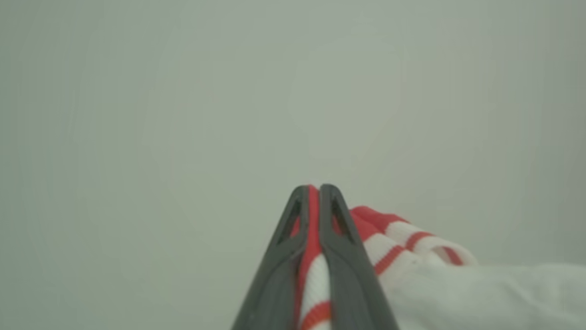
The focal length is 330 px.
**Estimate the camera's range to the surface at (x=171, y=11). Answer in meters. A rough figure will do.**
I'd say 0.34 meters.

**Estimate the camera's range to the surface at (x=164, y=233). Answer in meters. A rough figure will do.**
I'd say 0.35 meters.

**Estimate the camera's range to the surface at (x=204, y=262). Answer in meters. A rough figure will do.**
I'd say 0.36 meters.

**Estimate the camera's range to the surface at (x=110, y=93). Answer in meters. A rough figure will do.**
I'd say 0.33 meters.

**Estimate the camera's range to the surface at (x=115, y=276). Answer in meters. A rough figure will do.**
I'd say 0.33 meters.

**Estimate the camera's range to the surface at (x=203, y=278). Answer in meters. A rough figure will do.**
I'd say 0.36 meters.

